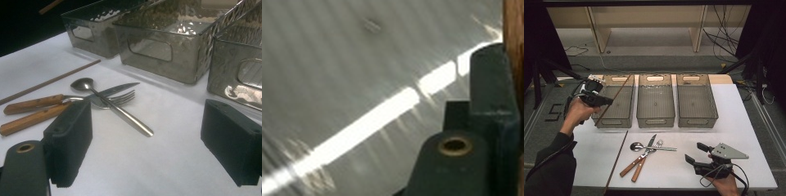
Distance of the surface at <309, 16> from camera < 0.1 m? Answer: no
Quick check: how far is the bin located at <313, 39> from the surface at <344, 22>? Round it. Tell me briefly. Answer: Around 0.02 m, point to point.
What distance is the surface at <278, 78> from the camera at? Round it. Tell me briefly. Answer: The depth is 0.25 m.
